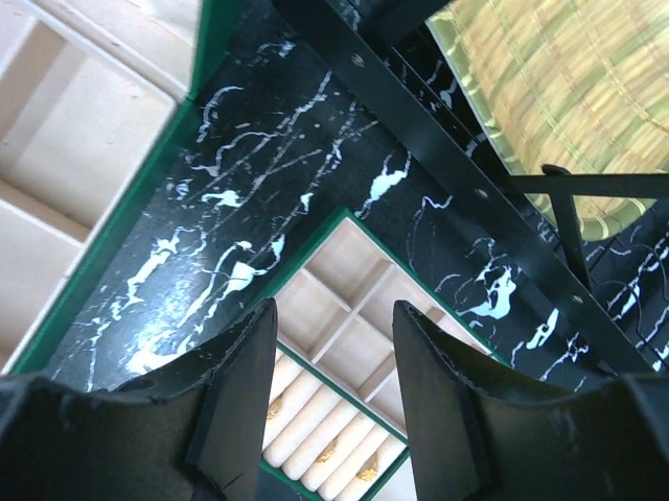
The camera is separated from the spot at (x=359, y=466) by 27.4 cm.
Of the woven bamboo dish at (x=564, y=84) and the spot at (x=257, y=414), the one sitting further away is the woven bamboo dish at (x=564, y=84).
Relative to the camera, the spot at (x=267, y=38) sits at a depth of 23.6 cm.
The distance between the lens and the spot at (x=429, y=210) is 28.0 cm.
In the real scene, the spot at (x=267, y=38) and the woven bamboo dish at (x=564, y=84) are separated by 18.7 cm, point to point.
The distance of the spot at (x=359, y=466) from the spot at (x=230, y=276) is about 15.4 cm.
From the viewpoint of this photo, the spot at (x=262, y=148) is 24.5 cm away.
In this image, the depth of the spot at (x=583, y=121) is roughly 26.4 cm.
